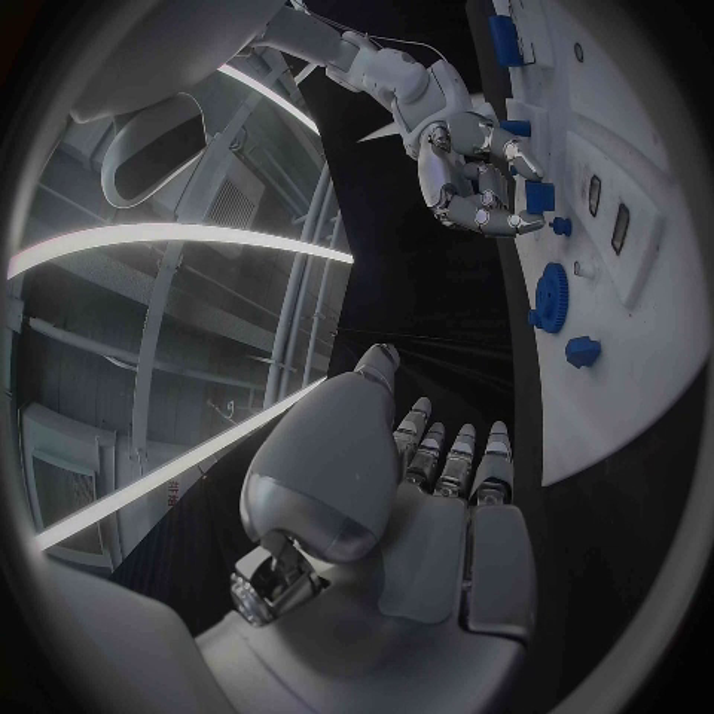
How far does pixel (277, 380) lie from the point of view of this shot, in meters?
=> 2.069 m
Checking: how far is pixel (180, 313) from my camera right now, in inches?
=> 59.6 in
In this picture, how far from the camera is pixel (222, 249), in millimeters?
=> 1814 mm
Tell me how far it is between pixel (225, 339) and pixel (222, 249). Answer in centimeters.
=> 81.0 cm
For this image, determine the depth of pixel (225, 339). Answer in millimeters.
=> 1957 mm
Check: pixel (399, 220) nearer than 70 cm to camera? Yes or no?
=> No
